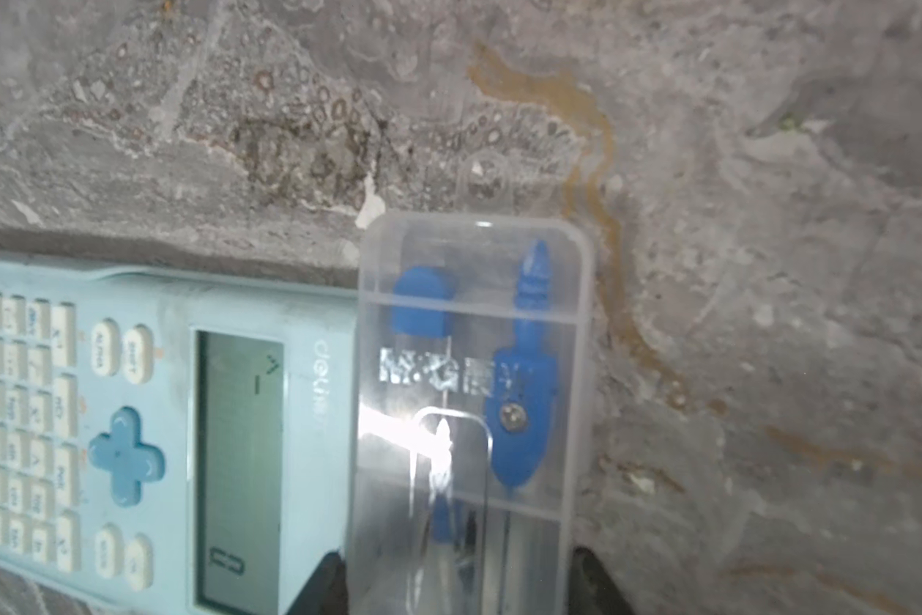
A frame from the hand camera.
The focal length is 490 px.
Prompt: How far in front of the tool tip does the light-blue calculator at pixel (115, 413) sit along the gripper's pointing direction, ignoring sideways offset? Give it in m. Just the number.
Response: 0.027

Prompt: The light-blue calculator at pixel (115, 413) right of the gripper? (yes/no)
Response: No.

